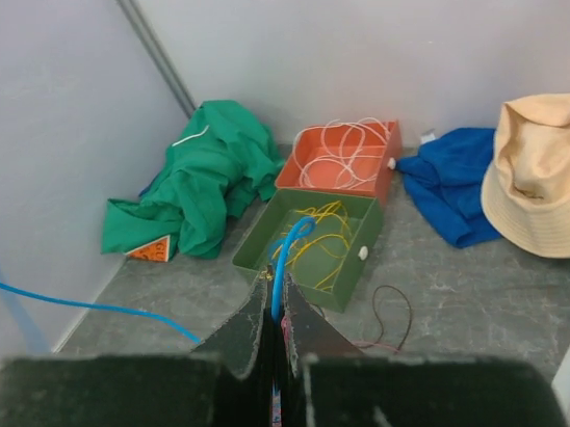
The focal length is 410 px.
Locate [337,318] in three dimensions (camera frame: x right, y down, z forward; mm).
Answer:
(78, 157, 602)

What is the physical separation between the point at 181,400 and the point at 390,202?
71.9 cm

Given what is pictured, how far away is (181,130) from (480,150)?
70.6 cm

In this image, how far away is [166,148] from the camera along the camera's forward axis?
3.346 feet

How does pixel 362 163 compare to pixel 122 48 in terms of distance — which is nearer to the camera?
pixel 362 163

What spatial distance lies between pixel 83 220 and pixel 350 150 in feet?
1.907

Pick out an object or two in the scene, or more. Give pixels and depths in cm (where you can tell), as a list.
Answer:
- green box (310,239)
- orange box (341,156): 84.0 cm
- blue cloth (450,182): 66.6 cm

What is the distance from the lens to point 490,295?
0.546 m

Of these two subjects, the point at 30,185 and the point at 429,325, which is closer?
the point at 429,325

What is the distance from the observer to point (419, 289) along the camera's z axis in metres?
0.588

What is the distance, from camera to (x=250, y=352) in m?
0.077

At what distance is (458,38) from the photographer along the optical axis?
2.093 feet

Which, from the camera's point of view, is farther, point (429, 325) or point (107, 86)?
point (107, 86)

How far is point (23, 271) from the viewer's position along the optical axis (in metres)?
0.770

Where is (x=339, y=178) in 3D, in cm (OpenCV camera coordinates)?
(10.8, -6.9, 80.6)

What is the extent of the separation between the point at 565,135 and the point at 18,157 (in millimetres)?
879

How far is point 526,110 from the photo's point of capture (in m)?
0.581

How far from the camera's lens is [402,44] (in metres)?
0.685
